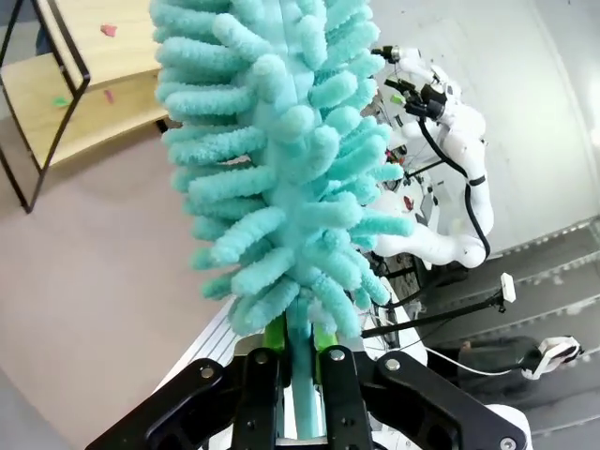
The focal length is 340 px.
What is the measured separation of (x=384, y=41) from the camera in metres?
3.180

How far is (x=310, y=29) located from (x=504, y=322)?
12.040 feet

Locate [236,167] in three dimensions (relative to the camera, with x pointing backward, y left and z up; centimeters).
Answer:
(-10.1, 1.9, 1.9)

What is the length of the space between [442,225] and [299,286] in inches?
142.87

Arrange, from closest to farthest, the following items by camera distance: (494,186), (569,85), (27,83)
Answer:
(27,83) → (569,85) → (494,186)

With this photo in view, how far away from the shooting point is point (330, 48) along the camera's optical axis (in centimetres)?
9.4

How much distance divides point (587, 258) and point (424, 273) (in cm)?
200.1

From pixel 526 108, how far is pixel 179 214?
3666 mm

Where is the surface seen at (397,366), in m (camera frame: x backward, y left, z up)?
(-0.100, -0.031, -0.043)

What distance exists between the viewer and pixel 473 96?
309.1cm

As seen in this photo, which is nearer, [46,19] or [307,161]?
[307,161]

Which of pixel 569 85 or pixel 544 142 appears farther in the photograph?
pixel 544 142

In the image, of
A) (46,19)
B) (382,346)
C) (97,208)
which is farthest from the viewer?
(382,346)

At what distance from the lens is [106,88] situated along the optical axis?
19.04 inches

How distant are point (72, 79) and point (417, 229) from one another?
1068 millimetres

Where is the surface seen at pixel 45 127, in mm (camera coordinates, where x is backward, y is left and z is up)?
(-384, 373, 151)

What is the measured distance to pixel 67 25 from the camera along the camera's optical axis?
262 millimetres

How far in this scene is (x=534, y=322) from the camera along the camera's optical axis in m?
2.680

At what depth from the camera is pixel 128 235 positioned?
62.3 cm

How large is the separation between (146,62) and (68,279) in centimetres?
39.4

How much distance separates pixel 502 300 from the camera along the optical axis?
0.645m

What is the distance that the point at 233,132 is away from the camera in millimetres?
94
